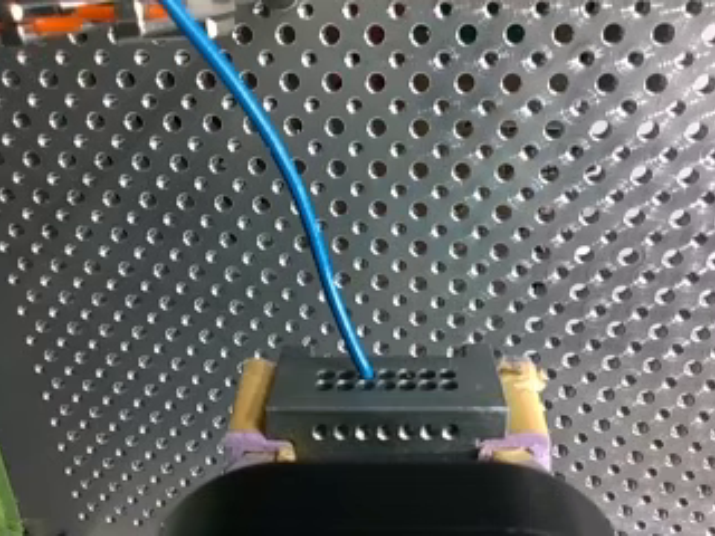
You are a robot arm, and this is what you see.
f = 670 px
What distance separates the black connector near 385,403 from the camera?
0.112 m
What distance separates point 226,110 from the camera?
0.323 m
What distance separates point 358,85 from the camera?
0.308 m
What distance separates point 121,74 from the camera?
0.327 m
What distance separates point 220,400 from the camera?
0.400 m
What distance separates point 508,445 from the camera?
0.112 m
